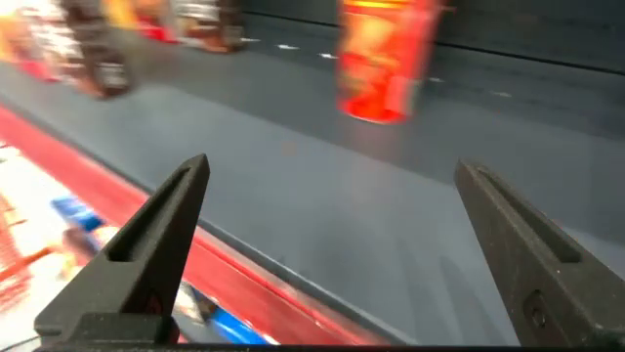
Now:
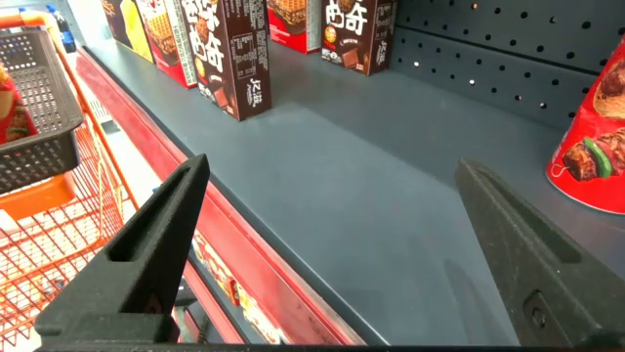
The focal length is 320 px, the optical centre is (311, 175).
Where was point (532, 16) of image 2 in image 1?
out of view
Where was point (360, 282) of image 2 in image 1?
hidden
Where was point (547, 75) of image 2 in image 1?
hidden
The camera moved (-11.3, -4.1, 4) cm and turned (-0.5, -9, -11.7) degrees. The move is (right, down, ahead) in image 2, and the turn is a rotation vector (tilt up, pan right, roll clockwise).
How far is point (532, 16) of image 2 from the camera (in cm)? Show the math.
Same point in image 1: out of view, so can't triangulate
Estimated depth ≈ 36.0 cm
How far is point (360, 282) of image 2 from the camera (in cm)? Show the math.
Same point in image 1: hidden, so can't triangulate
Estimated depth ≈ 22.0 cm
